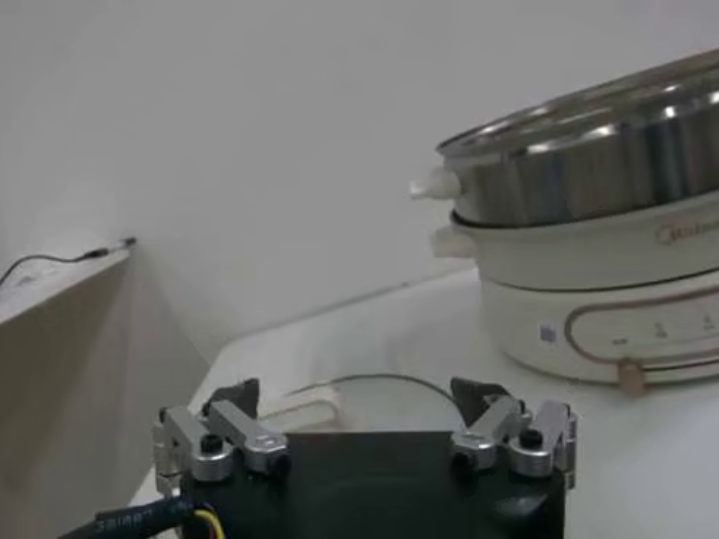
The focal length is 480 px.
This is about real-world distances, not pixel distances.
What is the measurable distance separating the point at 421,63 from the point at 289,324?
455 mm

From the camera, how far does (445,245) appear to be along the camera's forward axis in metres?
0.478

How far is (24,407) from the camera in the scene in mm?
857

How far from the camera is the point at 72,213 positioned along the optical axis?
76.8 cm

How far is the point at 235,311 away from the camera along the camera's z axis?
0.812m

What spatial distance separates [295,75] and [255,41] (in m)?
0.075

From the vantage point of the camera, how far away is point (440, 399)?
46.5cm

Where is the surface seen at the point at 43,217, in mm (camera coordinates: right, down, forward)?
(-529, -87, 769)

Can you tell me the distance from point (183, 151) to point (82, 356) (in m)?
0.416

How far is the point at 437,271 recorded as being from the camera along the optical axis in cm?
79.9

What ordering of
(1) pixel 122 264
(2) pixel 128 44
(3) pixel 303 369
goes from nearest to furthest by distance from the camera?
(3) pixel 303 369, (2) pixel 128 44, (1) pixel 122 264

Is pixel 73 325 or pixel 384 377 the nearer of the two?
pixel 384 377

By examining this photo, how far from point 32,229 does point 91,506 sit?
0.555 m

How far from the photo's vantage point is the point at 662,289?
348 mm

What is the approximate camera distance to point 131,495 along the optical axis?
2.967ft

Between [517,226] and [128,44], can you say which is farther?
[128,44]

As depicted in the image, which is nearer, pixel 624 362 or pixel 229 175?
pixel 624 362

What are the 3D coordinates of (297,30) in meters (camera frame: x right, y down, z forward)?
(-0.091, -0.351, 0.703)

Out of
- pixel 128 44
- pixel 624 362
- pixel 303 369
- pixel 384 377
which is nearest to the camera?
pixel 624 362

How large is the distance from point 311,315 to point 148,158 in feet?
1.195

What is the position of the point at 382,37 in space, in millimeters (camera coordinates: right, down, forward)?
(33, -338, 706)

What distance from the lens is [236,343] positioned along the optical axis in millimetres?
794

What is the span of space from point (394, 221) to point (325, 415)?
42.7 cm
